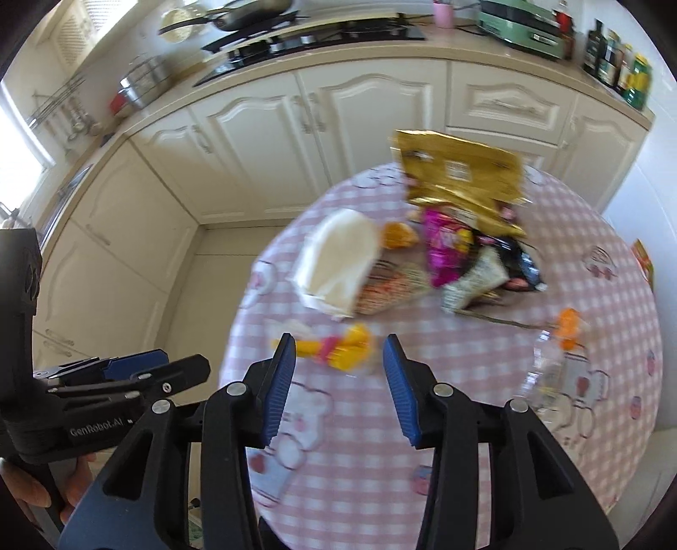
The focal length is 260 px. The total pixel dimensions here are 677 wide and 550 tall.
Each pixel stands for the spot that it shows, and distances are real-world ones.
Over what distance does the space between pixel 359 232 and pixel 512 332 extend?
175 mm

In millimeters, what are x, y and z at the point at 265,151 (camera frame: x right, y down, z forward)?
(-256, -436, 824)

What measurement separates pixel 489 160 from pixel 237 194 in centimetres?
108.6

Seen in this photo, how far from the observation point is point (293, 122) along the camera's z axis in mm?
706

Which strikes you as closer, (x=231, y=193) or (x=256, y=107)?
(x=256, y=107)

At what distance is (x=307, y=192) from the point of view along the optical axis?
3.296 feet

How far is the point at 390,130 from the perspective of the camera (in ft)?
2.255

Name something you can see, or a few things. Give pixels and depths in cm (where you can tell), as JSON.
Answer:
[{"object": "yellow-pink wrapper", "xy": [339, 349], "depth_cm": 19.9}, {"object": "magenta packet", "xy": [444, 245], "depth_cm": 22.7}, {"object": "white bag", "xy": [339, 262], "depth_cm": 22.5}, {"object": "gold bag", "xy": [460, 173], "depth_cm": 20.3}, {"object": "stove", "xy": [321, 37]}, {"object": "orange cap", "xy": [568, 324]}]

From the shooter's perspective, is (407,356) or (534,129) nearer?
(407,356)

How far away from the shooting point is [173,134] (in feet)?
2.437

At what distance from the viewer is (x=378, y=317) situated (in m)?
0.238

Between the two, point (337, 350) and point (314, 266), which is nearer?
point (337, 350)

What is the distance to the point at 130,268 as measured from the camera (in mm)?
861

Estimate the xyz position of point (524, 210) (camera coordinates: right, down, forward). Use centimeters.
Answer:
(23.2, -8.1, 25.7)

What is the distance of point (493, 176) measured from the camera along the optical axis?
17.7cm

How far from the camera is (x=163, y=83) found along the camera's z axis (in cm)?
82.2

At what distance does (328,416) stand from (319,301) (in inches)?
4.04

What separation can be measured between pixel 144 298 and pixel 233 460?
4.073ft
